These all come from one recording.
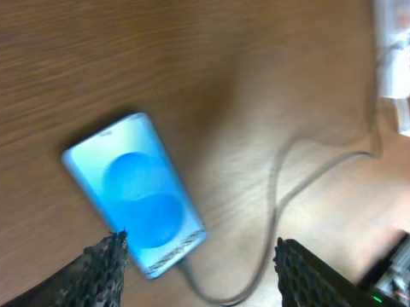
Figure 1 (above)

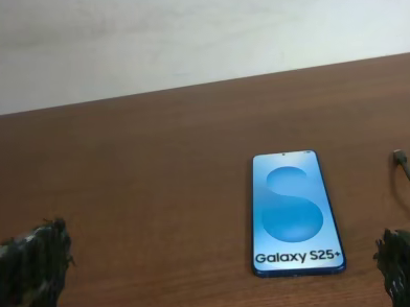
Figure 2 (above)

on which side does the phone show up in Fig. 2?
right

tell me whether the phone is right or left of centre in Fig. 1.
left

